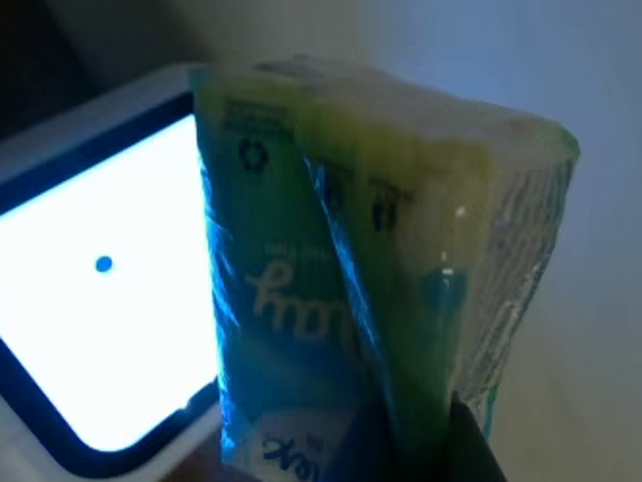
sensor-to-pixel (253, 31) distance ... 21.3 cm
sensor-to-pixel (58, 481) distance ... 15.5 cm
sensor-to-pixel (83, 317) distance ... 16.0 cm
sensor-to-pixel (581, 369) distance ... 22.9 cm
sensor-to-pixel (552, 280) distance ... 21.4 cm
